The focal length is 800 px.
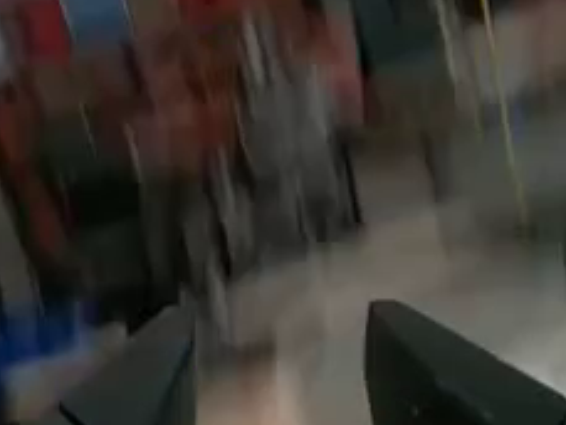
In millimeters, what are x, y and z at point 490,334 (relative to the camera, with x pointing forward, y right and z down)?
(629, 155, 92)

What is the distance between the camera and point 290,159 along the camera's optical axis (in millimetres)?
2482

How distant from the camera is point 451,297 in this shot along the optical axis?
0.646m

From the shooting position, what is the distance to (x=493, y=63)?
3039 mm

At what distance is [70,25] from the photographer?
2.606 metres

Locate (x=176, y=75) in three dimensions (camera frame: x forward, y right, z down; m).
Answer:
(2.518, -0.340, -0.434)

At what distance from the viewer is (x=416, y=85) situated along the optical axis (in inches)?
107.32

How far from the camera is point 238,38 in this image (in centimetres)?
250.5

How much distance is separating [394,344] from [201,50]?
2479 mm

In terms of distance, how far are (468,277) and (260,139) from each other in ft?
6.284

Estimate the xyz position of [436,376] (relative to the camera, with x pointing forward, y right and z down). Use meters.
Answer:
(0.084, 0.015, 0.017)

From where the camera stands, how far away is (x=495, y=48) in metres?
3.109

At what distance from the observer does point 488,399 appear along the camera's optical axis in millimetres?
78

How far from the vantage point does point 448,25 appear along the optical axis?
3.011 metres
